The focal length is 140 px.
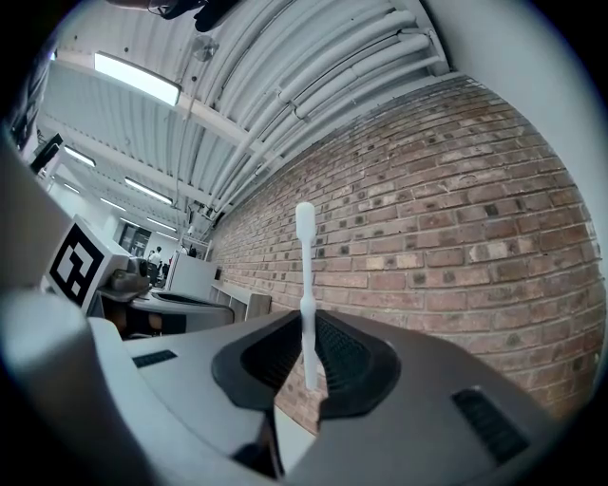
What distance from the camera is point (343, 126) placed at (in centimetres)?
86.2

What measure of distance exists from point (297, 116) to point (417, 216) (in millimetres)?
1012

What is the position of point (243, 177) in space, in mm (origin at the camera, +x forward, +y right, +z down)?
(1508, -737, -745)

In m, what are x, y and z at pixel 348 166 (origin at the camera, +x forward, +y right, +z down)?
(0.690, 0.213, -0.397)

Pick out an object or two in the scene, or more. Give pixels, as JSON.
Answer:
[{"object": "toothbrush", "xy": [304, 286]}]

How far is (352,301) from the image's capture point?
1.491ft

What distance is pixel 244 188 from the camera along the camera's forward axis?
176.5cm

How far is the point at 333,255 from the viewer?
0.57 m

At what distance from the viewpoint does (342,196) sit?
0.65 meters

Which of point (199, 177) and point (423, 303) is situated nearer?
point (423, 303)

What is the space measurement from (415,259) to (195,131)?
7.752ft

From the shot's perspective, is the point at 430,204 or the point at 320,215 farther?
the point at 320,215

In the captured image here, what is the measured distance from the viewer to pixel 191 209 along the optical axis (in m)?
2.70

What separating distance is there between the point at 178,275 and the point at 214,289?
1.796 ft

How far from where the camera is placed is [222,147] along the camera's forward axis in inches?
59.36

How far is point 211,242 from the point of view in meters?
2.58

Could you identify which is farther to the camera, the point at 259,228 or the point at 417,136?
the point at 259,228

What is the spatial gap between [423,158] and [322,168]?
0.57 m
